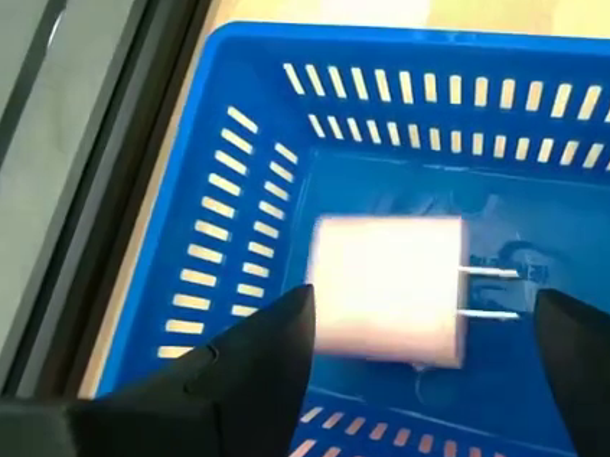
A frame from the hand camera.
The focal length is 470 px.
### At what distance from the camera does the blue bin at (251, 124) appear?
~0.144 metres

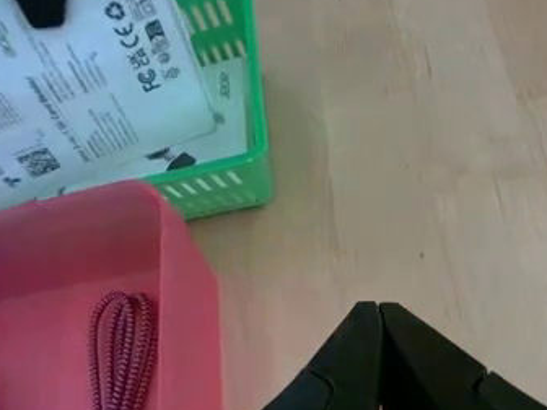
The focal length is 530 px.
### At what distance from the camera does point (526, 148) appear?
~0.236 metres

